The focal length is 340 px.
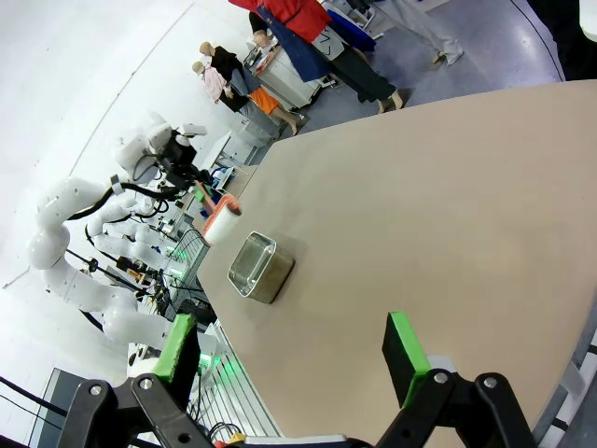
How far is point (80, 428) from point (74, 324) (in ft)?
15.509

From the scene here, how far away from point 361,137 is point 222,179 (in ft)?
5.950

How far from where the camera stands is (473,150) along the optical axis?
0.421 meters

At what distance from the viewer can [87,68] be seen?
3.579 meters

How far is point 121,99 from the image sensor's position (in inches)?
151.78

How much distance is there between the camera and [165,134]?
0.782m

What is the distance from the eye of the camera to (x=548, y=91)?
34.0 centimetres

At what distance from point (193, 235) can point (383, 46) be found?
9.276ft

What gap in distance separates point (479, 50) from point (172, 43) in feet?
13.038

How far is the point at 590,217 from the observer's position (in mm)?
242

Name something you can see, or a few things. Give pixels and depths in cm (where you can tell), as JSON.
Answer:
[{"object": "pan", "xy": [258, 266]}, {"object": "table", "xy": [420, 206], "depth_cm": 45.9}]

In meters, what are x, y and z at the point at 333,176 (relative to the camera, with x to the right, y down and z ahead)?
(0.073, -0.119, 0.725)

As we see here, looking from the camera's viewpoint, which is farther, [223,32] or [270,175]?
[223,32]

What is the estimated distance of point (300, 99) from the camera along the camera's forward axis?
406.9cm

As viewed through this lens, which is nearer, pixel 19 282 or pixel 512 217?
pixel 512 217

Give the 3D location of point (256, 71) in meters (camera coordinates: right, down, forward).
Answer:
(-0.534, -1.950, 3.786)

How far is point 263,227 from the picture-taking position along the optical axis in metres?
0.911

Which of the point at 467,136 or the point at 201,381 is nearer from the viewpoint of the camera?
the point at 467,136
